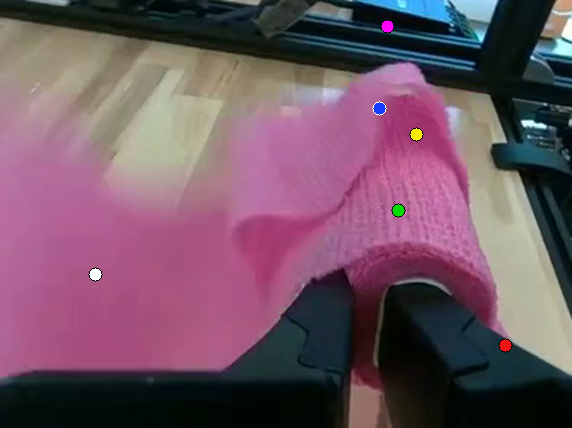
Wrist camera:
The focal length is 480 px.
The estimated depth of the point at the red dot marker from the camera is 6.3 cm.
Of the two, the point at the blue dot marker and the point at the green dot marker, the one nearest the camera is the point at the green dot marker.
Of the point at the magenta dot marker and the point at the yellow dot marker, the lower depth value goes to the point at the yellow dot marker.
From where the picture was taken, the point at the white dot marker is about 25.0 cm away.
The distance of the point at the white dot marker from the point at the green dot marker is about 19.8 cm.
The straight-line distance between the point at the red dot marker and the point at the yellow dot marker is 6.6 cm.
